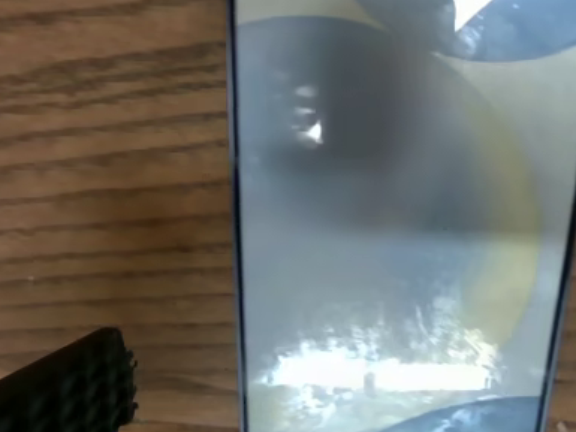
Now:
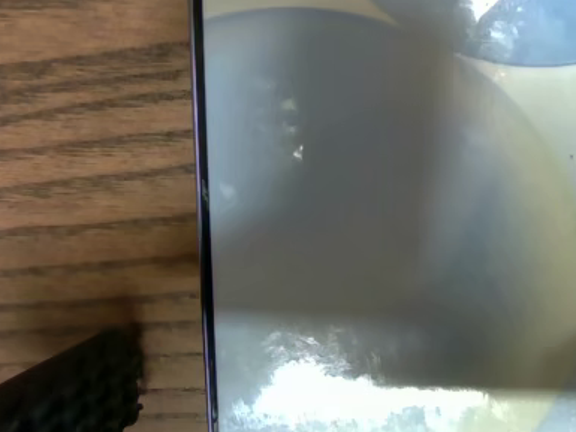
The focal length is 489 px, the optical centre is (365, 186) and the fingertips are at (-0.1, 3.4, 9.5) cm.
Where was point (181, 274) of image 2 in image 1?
[214, 229]
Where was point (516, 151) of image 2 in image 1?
[480, 128]
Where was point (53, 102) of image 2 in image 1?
[115, 89]
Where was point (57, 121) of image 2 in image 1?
[118, 105]
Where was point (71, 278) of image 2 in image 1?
[126, 232]
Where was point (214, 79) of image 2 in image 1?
[245, 71]
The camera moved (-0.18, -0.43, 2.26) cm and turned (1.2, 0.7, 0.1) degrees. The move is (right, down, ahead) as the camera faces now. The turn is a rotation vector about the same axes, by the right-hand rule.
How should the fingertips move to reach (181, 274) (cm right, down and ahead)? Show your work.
Match in image 1: (214, 229)
Lens distortion: small
Corrected for the turn = (214, 229) rotated by (-1.2, -0.7, -0.1) degrees = (207, 240)
Disparity in y = 240 - 274 = -34 px
Pixels from centre = 240 - 186 = 54 px
Depth = (focal length * move down - pixels from centre * move ahead) / disparity = (489 * (-0.43) - 54 * 2.26) / (-34) = (-210.27 - 122.04) / (-34) = -332.31 / (-34) = 9.8 cm
Right of the camera = (x - centre x) * depth / focal length = (181 - 365) * 9.8 / 489 = -3.7 cm
Down from the camera = (y - centre y) * depth / focal length = (274 - 186) * 9.8 / 489 = 1.8 cm
Offset = (right, down, depth) - fingertips = (-3.7, 1.8, 9.8) - (-0.1, 3.4, 9.5) = (-3.6, -1.6, 0.3) cm
Is that point where the fingertips would close? maybe
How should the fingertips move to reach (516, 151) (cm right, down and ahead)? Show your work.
Match in image 1: (480, 128)
Lens distortion: small
Corrected for the turn = (480, 128) rotated by (-1.2, -0.7, -0.1) degrees = (473, 138)
Disparity in x = 473 - 516 = -43 px
Pixels from centre = 473 - 365 = 108 px
Depth = (focal length * move right - pixels from centre * move ahead) / disparity = (489 * (-0.18) - 108 * 2.26) / (-43) = (-88.02 - 244.08) / (-43) = -332.1 / (-43) = 7.7 cm
Right of the camera = (x - centre x) * depth / focal length = (516 - 365) * 7.7 / 489 = 2.4 cm
Down from the camera = (y - centre y) * depth / focal length = (151 - 186) * 7.7 / 489 = -0.6 cm
Offset = (right, down, depth) - fingertips = (2.4, -0.6, 7.7) - (-0.1, 3.4, 9.5) = (2.5, -4.0, -1.8) cm
Is that point where the fingertips would close? no
